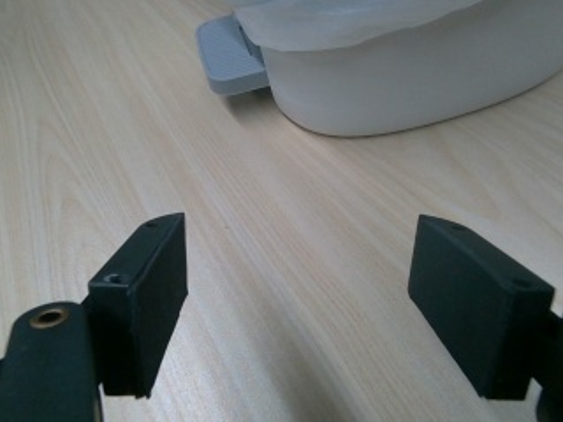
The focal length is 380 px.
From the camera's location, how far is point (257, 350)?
0.151m

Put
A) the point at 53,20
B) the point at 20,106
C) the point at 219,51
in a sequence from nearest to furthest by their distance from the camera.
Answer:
1. the point at 219,51
2. the point at 20,106
3. the point at 53,20

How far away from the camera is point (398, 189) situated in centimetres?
18.7

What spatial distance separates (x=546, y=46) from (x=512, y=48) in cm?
2.3

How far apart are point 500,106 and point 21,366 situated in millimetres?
231

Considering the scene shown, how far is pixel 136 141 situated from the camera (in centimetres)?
23.0

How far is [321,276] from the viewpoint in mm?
166

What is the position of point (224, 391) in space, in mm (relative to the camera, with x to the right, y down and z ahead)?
(-22, 69, 144)

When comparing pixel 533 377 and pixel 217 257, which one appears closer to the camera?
pixel 533 377

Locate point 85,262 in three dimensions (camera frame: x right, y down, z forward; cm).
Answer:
(-9.8, 2.6, 18.5)

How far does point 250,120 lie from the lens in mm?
227

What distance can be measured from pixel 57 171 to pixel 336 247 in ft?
0.571

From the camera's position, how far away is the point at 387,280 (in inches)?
6.35

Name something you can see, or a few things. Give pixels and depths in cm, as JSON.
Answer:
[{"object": "tabletop", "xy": [48, 132], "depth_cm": 24.7}]

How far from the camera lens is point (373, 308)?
0.510ft

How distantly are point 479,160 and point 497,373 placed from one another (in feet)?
0.460

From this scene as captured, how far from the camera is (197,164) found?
0.697 ft

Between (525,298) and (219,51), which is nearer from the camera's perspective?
(525,298)
